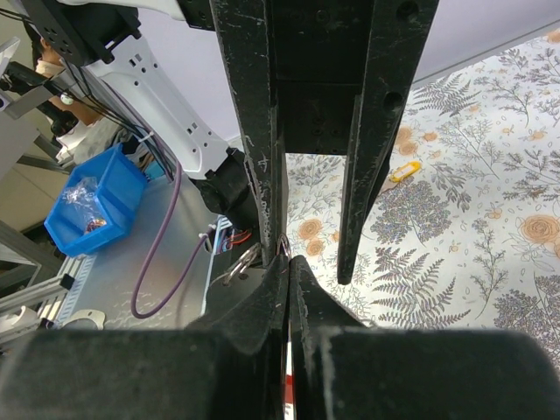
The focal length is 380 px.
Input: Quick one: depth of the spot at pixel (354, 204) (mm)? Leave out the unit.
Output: 156
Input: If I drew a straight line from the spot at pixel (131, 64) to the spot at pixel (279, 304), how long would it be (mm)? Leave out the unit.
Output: 438
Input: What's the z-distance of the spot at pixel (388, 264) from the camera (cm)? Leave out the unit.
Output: 47.9
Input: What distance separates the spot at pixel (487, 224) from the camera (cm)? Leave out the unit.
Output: 44.7
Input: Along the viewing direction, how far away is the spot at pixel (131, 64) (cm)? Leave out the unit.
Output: 44.6
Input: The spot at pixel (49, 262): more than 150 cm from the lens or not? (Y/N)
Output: Y
